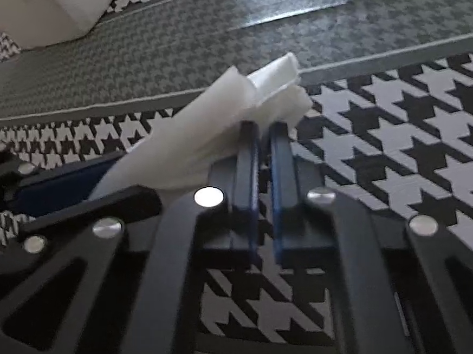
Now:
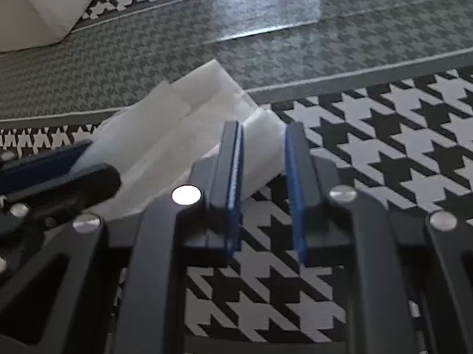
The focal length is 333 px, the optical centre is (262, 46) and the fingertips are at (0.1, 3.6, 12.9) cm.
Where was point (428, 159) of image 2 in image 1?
[464, 145]
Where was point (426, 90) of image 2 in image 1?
[460, 70]
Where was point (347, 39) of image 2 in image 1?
[376, 20]
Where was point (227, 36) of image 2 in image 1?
[253, 21]
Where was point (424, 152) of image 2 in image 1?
[460, 137]
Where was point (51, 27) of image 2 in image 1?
[76, 22]
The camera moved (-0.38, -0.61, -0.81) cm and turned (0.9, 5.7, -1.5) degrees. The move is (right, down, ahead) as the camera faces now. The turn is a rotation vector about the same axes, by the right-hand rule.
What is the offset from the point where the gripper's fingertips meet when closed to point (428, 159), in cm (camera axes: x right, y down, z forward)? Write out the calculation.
Same point in image 1: (464, 145)
Lens distortion: too large to triangulate
Depth ≈ 12.4 cm
Right of the camera ≈ 7.1 cm
Down from the camera ≈ 4.8 cm
Offset = (right, down, depth) - fingertips = (7.1, 4.8, 12.4) - (0.1, 3.6, 12.9) = (7.0, 1.2, -0.5) cm
Between the fingers? no
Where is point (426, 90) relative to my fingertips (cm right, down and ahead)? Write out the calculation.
Same point in image 1: (460, 70)
Lens distortion: noticeable, but triangulation still works here
Corrected for the turn = (460, 70) rotated by (-0.9, -5.7, 1.5) degrees = (417, 78)
Parallax in y = 78 - 90 = -12 px
Pixels from centre = 78 - 46 = 32 px
Depth = (focal length * move down - pixels from centre * move ahead) / parallax = (333 * (-0.61) - 32 * (-0.81)) / (-12) = (-203.13 - (-25.92)) / (-12) = -177.21 / (-12) = 14.8 cm
Right of the camera ≈ 8.0 cm
Down from the camera ≈ 2.1 cm
Offset = (right, down, depth) - fingertips = (8.0, 2.1, 14.8) - (0.1, 3.6, 12.9) = (7.9, -1.5, 1.9) cm
Between the fingers? no
